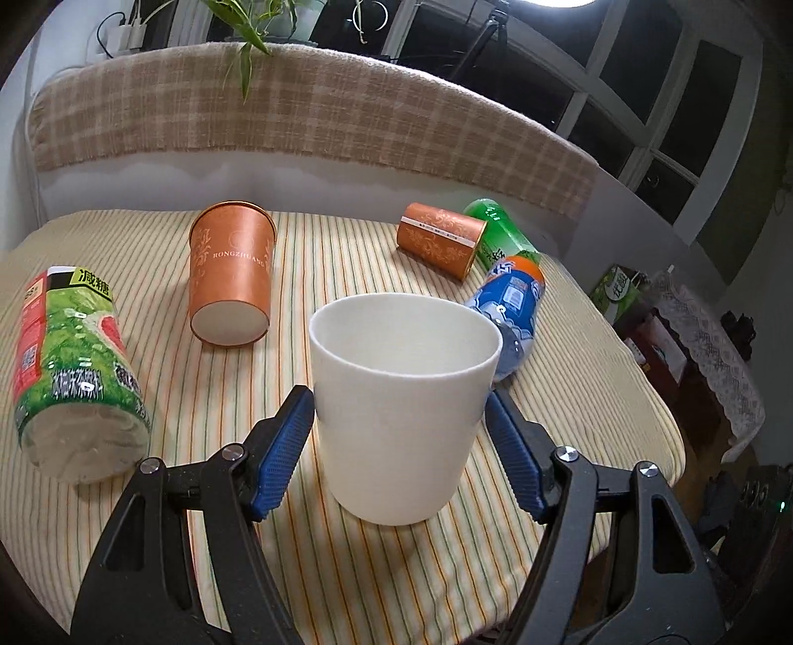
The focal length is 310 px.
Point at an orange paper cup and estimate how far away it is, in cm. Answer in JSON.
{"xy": [444, 238], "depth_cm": 29.6}
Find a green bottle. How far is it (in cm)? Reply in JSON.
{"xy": [502, 240], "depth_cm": 33.8}
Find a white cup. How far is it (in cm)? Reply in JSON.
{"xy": [409, 421], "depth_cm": 8.9}
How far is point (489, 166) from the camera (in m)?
0.393
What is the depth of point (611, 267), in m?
0.676
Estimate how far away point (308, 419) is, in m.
0.105
